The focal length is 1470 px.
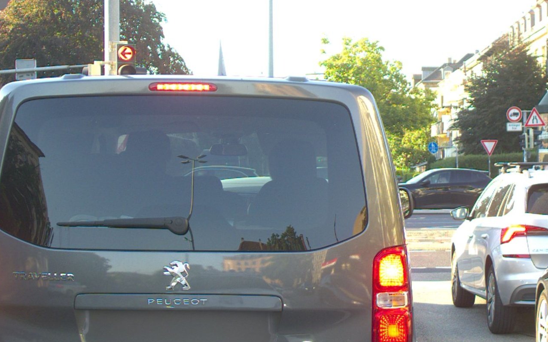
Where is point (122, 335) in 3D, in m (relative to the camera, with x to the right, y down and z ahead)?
(-0.57, 0.62, 5.56)

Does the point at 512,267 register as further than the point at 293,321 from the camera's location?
Yes

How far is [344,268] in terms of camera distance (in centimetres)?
551

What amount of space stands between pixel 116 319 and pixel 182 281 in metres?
0.29

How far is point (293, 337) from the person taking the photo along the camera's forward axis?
5.50 metres

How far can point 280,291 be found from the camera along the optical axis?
5489mm

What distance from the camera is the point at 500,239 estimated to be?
14.1 m

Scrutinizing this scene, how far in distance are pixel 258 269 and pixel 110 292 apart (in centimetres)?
56

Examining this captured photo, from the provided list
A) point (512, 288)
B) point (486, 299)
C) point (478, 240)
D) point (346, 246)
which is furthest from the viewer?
point (486, 299)

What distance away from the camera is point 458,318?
1536 cm

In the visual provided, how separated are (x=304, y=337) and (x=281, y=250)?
0.34 metres

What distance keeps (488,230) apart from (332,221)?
9.44 m

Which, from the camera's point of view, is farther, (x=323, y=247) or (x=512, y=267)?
(x=512, y=267)

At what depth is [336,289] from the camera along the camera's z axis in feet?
18.1

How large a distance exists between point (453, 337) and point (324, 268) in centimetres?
835

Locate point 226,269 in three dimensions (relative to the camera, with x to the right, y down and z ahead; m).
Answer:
(-0.18, 0.37, 5.50)

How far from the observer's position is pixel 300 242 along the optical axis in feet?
18.2

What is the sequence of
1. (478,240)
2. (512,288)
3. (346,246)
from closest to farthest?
(346,246) < (512,288) < (478,240)

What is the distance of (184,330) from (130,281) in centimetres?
27

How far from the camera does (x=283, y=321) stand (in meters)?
5.47

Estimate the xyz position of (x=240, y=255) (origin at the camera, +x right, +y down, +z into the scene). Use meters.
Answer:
(-0.13, 0.31, 5.47)

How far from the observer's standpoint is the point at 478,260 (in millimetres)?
15430
